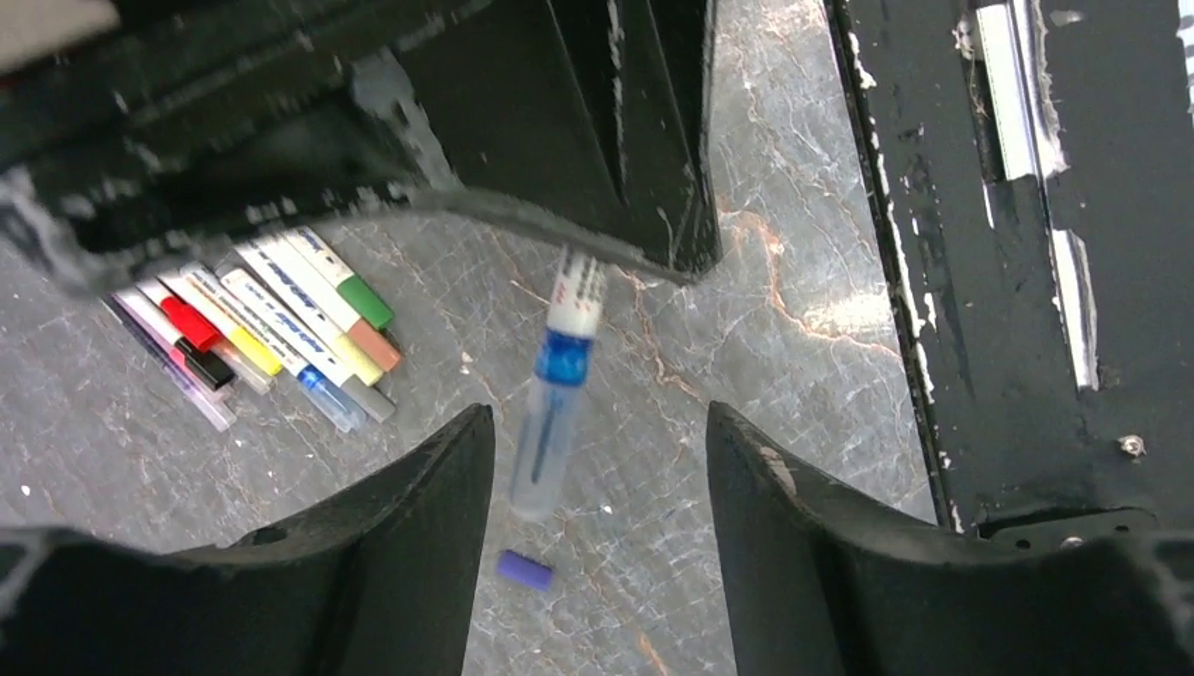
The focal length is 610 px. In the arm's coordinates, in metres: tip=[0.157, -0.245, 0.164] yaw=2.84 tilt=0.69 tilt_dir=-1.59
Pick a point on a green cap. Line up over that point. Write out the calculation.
Green cap: pixel (354, 289)
Spot straight below the gripper: (673, 309)
Offset right in the picture ≈ -0.166 m
Offset up in the picture ≈ 0.008 m
Picture right, in the arm's axes = (cos(yaw), sin(yaw)) = (cos(2.84), sin(2.84)) = (-0.955, 0.297)
Picture up, in the arm's axes = (-sin(yaw), cos(yaw)) = (-0.297, -0.955)
Move = offset right × picture right + offset up × picture up = -0.166 × (-0.955, 0.297) + 0.008 × (-0.297, -0.955) = (0.156, -0.057) m
Target = tip + move = (0.157, -0.245) + (0.156, -0.057) = (0.313, -0.302) m
Length of the move = √(0.156² + (-0.057)²) = 0.166 m
Lined up before the move (within 0.02 m)? 0.166 ≥ 0.02, so no
